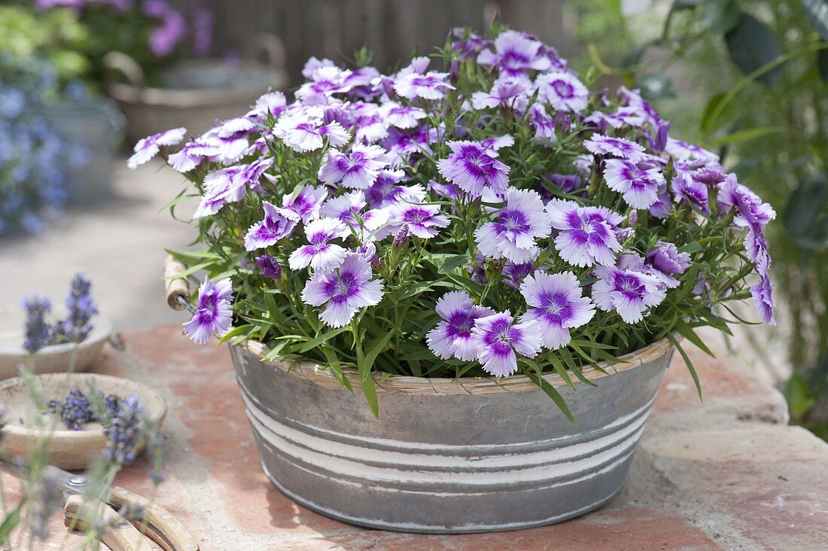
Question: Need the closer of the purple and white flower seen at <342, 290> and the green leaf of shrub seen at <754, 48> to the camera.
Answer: The purple and white flower

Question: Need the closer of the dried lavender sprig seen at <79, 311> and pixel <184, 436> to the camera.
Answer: The dried lavender sprig seen at <79, 311>

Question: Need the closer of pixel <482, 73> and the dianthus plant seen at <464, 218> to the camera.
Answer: The dianthus plant seen at <464, 218>

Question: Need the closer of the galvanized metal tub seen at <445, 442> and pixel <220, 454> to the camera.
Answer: The galvanized metal tub seen at <445, 442>

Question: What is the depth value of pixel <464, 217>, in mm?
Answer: Roughly 999 millimetres

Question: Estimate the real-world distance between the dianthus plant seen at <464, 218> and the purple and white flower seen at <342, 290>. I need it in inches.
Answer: Roughly 3.8 inches

